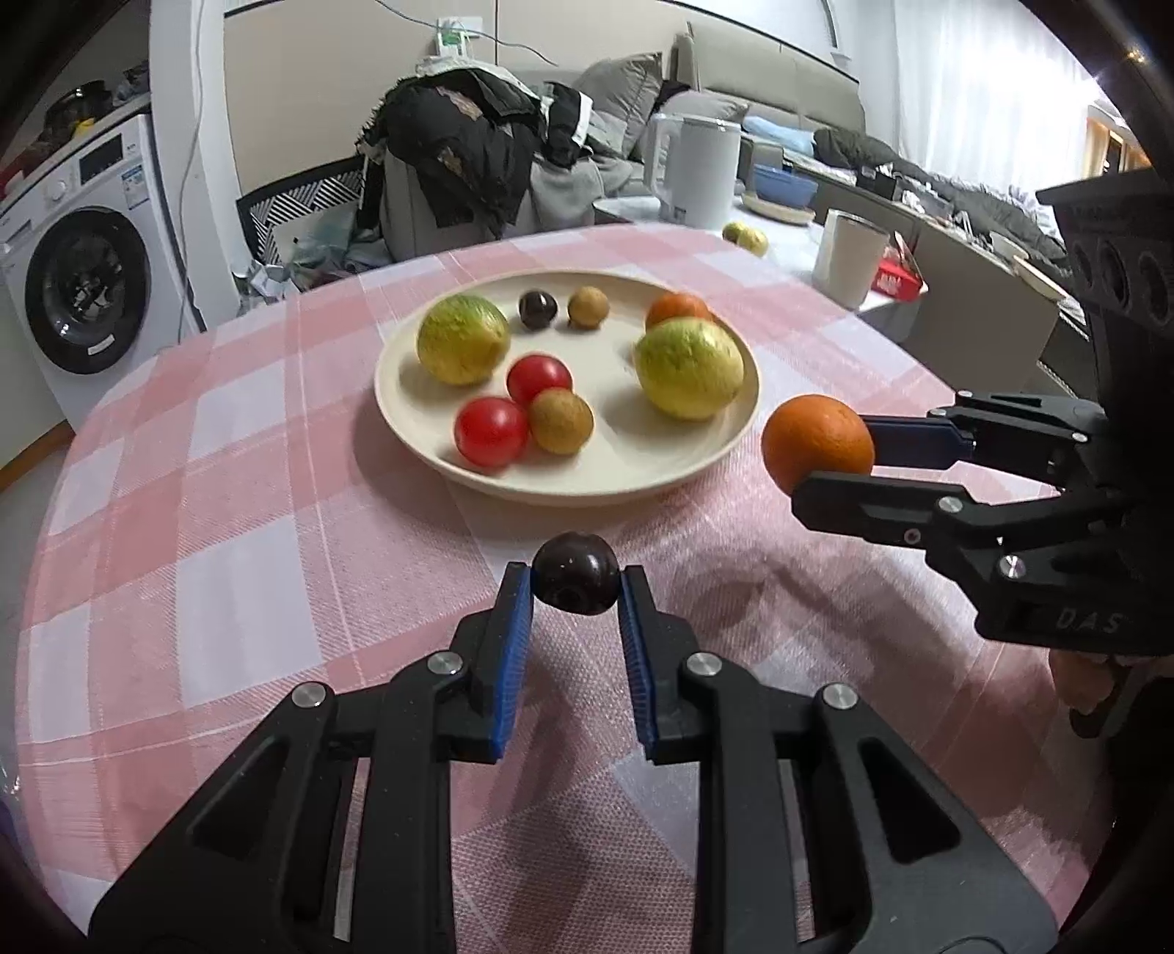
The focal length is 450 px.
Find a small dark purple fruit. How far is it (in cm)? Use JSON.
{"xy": [574, 572], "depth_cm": 12.4}
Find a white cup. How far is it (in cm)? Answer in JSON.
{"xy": [851, 257], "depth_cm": 51.6}
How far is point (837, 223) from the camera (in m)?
0.512
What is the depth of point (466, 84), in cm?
79.5
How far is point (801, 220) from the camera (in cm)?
89.6
